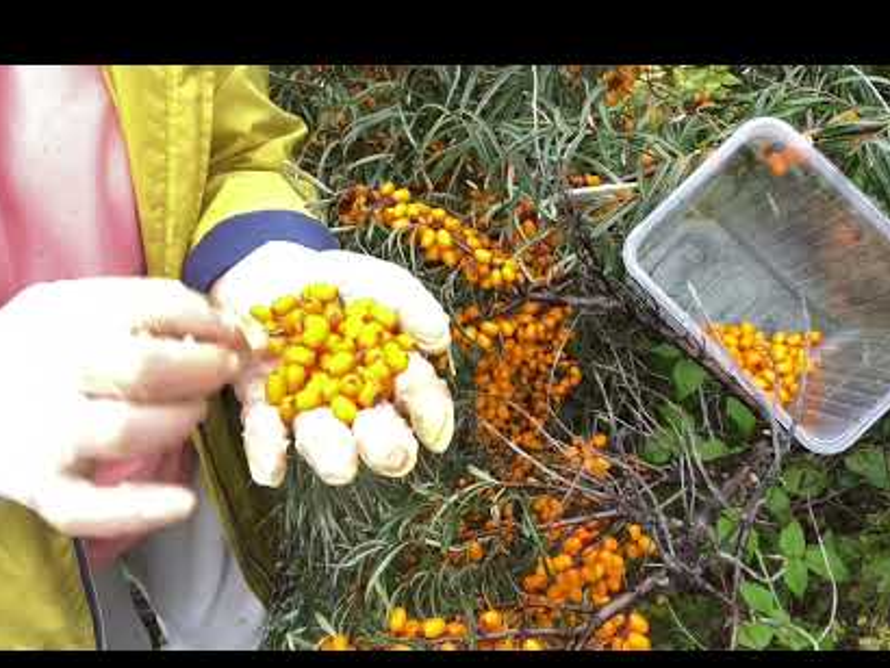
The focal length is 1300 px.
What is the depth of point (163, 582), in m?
1.092
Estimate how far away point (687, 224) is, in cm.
114.4
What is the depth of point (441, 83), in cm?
110.8
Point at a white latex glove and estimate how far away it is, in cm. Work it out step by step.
Location: (322, 424)
Edges: (268, 243), (400, 476)
Size in pixels = sqrt((400 - 268)**2 + (476 - 243)**2) = 268 px
Actual size ~ 16.7 cm
Depth = focal length * actual size / size in pixels = 1300 * 16.7 / 268 = 81.0 cm
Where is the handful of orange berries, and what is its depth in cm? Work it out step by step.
Location: (331, 352)
Edges: (268, 343), (407, 363)
Size in pixels = sqrt((407 - 268)**2 + (363 - 343)**2) = 140 px
Actual size ~ 8.4 cm
Depth = focal length * actual size / size in pixels = 1300 * 8.4 / 140 = 78.0 cm
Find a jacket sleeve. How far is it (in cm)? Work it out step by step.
Location: (250, 181)
Edges: (207, 291), (259, 68)
Size in pixels = sqrt((259 - 207)**2 + (291 - 68)**2) = 229 px
Actual size ~ 15.9 cm
Depth = focal length * actual size / size in pixels = 1300 * 15.9 / 229 = 90.3 cm
